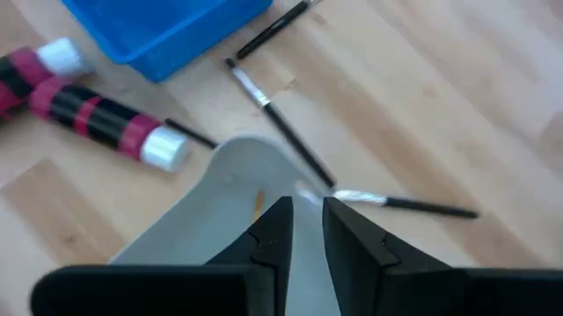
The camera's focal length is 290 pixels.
> If the blue square rack at (182, 30) were pushed sideways toward the image's middle, would it go right or left?
right
> If the arm slides the red paint bottle at (65, 104) to the right in the image, does that move it away from or toward the white cap at (164, 145)?
toward
> To avoid crossing, the arm entering from the image's left edge should take which object, the white cap at (164, 145) or the pink paint bottle at (30, 66)?
the pink paint bottle
